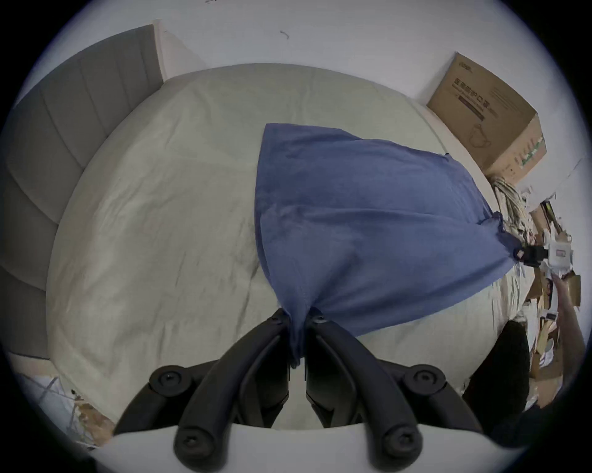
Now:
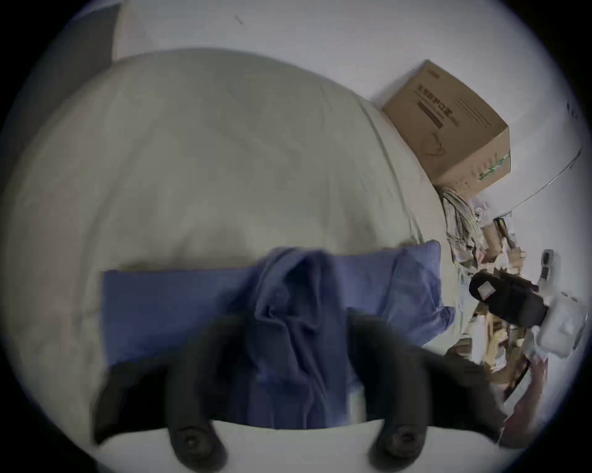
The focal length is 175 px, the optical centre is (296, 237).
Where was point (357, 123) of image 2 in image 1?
[420, 128]
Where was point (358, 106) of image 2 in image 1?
[412, 109]
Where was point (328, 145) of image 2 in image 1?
hidden
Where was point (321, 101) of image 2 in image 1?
[389, 111]
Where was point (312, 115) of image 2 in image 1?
[391, 127]
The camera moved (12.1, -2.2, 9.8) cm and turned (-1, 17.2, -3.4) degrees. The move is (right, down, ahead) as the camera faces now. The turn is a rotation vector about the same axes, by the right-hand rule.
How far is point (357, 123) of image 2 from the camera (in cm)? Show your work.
Match in image 1: (420, 128)
Lens distortion: too large to triangulate
Depth ≈ 43.9 cm
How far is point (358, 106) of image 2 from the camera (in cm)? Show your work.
Match in image 1: (412, 109)
Lens distortion: too large to triangulate
Depth ≈ 55.4 cm
